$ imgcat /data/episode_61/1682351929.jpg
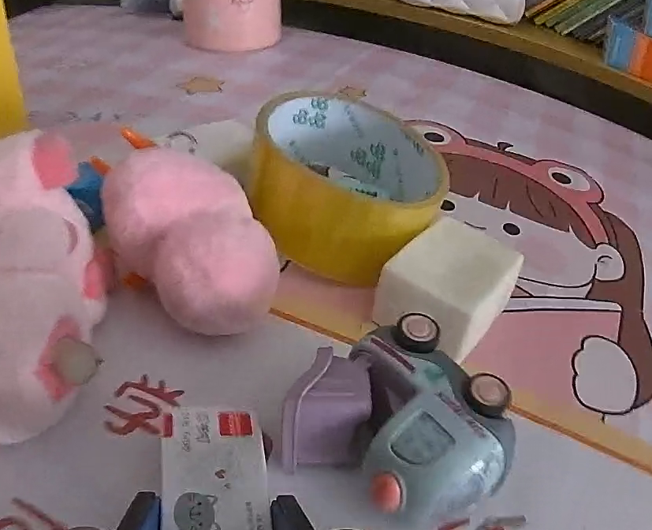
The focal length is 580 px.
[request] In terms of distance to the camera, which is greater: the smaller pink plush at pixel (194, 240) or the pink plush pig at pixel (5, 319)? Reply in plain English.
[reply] In this photo, of the smaller pink plush at pixel (194, 240) and the pink plush pig at pixel (5, 319), the more distant one is the smaller pink plush.
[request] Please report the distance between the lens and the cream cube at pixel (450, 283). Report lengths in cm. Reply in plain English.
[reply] The cream cube at pixel (450, 283) has a depth from the camera of 22.0 centimeters.
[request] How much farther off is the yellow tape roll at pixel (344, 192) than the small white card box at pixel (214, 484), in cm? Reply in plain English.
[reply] The depth of the yellow tape roll at pixel (344, 192) minus the depth of the small white card box at pixel (214, 484) comes out to 9.4 centimeters.
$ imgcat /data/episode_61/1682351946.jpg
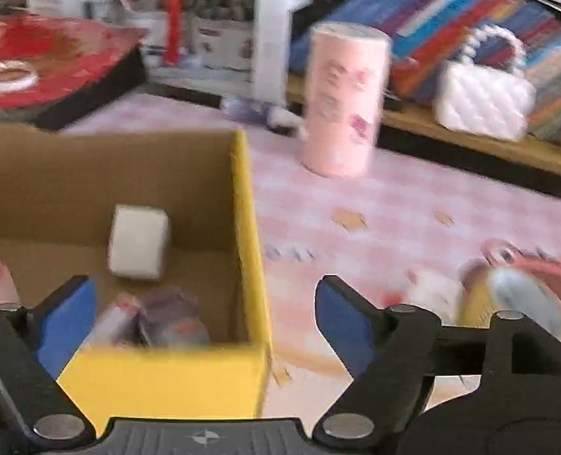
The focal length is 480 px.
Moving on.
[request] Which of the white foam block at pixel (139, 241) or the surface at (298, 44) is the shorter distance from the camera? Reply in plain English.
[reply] Comparing how far the white foam block at pixel (139, 241) and the surface at (298, 44) are from the camera, the nearer is the white foam block at pixel (139, 241).
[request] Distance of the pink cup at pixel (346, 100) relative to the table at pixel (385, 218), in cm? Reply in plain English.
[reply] The vector from the table at pixel (385, 218) to the pink cup at pixel (346, 100) has a length of 13.2 centimeters.
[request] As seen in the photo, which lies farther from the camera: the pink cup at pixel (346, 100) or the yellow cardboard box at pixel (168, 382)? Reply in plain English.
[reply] For the pink cup at pixel (346, 100) versus the yellow cardboard box at pixel (168, 382), the deeper object is the pink cup.
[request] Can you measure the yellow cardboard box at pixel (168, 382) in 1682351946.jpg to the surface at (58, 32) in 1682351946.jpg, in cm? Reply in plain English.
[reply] The yellow cardboard box at pixel (168, 382) in 1682351946.jpg and the surface at (58, 32) in 1682351946.jpg are 70.0 centimeters apart.
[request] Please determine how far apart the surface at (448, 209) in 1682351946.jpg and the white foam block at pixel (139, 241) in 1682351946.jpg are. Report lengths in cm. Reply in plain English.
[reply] From the surface at (448, 209) in 1682351946.jpg to the white foam block at pixel (139, 241) in 1682351946.jpg it is 34.8 centimeters.
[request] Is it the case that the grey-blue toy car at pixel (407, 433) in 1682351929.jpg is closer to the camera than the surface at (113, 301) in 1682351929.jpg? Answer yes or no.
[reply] Yes.
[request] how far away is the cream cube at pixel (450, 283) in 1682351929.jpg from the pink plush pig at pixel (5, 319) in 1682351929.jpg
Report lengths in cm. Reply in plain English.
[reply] Taking depth into account, the pink plush pig at pixel (5, 319) in 1682351929.jpg and the cream cube at pixel (450, 283) in 1682351929.jpg are 15.6 centimeters apart.
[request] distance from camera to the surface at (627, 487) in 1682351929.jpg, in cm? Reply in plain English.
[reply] The distance from the camera to the surface at (627, 487) in 1682351929.jpg is 18.8 centimeters.
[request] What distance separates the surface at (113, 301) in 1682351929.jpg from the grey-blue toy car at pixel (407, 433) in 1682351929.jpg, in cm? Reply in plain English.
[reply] The estimated distance from the grey-blue toy car at pixel (407, 433) in 1682351929.jpg to the surface at (113, 301) in 1682351929.jpg is 14.0 centimeters.
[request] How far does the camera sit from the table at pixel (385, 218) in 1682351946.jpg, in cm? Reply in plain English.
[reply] The depth of the table at pixel (385, 218) in 1682351946.jpg is 51.0 centimeters.
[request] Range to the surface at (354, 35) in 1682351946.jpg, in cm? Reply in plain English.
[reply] The camera is separated from the surface at (354, 35) in 1682351946.jpg by 49.1 centimeters.
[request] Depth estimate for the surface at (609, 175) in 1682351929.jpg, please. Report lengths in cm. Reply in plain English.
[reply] In camera coordinates, the surface at (609, 175) in 1682351929.jpg has a depth of 37.9 centimeters.
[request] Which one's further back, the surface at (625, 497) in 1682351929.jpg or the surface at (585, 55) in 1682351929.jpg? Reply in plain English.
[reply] Out of the surface at (625, 497) in 1682351929.jpg and the surface at (585, 55) in 1682351929.jpg, the one further from the camera is the surface at (585, 55) in 1682351929.jpg.
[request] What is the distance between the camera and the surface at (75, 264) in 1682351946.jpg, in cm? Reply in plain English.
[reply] Looking through the camera, the surface at (75, 264) in 1682351946.jpg is about 39.4 centimeters away.
